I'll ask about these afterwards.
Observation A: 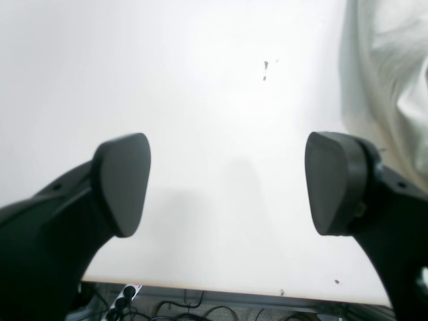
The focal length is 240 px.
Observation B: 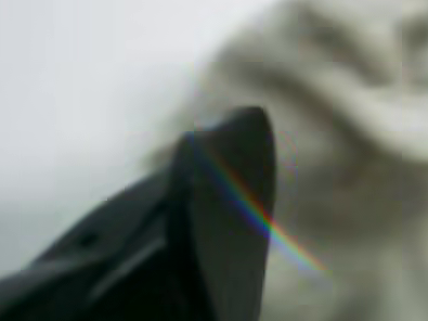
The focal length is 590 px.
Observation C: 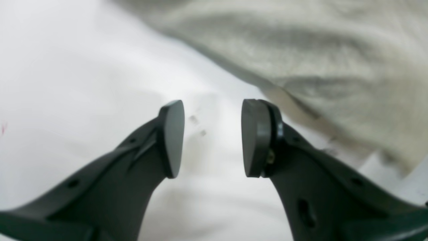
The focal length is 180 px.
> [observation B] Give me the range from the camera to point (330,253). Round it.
roughly 21 cm
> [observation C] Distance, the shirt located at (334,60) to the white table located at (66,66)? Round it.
roughly 28 cm
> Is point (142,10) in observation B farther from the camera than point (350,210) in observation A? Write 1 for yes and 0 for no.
1
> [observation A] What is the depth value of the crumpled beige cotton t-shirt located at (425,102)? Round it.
roughly 14 cm
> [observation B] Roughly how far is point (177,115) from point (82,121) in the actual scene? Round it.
roughly 3 cm
